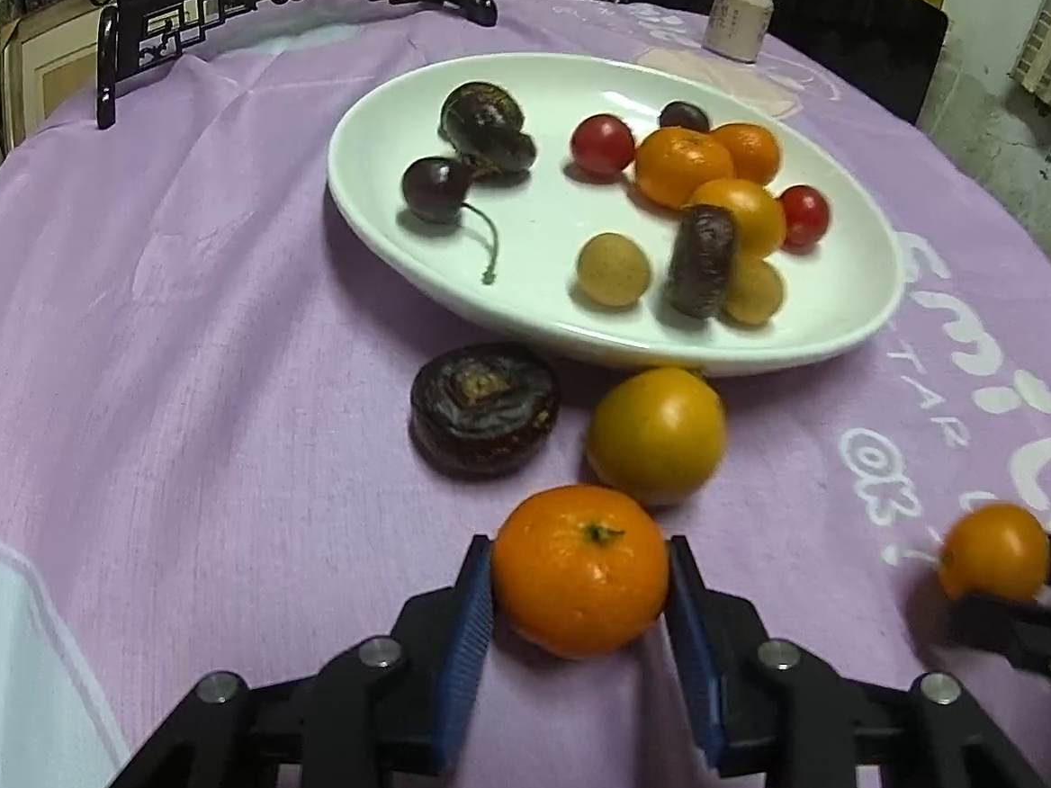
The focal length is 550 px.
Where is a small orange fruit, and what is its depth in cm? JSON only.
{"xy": [579, 558], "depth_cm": 10.2}
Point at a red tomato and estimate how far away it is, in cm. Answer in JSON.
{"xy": [604, 147], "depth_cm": 22.9}
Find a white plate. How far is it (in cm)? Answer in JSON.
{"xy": [844, 290], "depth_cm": 21.5}
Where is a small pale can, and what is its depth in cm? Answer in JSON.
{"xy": [739, 17], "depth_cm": 46.1}
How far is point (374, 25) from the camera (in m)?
0.418
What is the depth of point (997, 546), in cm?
11.5
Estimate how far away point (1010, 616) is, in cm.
10.4
